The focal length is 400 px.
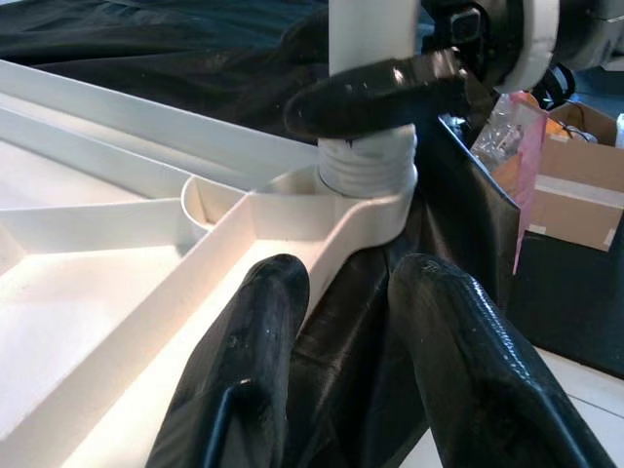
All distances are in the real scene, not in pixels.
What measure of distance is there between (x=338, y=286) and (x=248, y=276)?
0.291 ft

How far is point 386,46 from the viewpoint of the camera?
14.5cm

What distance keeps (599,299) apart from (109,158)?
1.032m

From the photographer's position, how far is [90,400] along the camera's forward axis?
0.122 meters

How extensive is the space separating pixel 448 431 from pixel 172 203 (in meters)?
0.165

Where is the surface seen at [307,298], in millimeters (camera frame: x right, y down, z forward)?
(-2, 16, 102)

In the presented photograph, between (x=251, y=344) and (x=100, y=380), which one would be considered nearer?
(x=251, y=344)

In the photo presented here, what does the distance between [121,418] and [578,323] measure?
39.03 inches

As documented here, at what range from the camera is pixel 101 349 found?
12.4 cm

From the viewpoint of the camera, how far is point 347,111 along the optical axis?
147 mm

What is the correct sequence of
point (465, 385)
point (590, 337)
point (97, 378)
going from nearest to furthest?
point (465, 385)
point (97, 378)
point (590, 337)

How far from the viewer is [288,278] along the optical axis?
8.9 cm

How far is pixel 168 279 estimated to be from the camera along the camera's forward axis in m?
0.143

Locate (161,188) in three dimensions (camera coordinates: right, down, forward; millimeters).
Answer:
(-90, -29, 224)

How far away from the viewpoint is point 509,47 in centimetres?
14.8

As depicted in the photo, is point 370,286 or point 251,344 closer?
point 251,344

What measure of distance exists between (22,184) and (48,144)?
0.112ft

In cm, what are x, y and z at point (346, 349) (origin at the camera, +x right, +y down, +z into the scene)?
(1.3, 4.5, 15.5)

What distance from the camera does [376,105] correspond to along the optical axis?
0.467ft

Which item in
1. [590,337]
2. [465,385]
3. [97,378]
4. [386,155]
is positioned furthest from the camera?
[590,337]

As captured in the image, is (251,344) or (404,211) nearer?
(251,344)

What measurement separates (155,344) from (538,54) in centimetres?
18.4

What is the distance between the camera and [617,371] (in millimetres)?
805
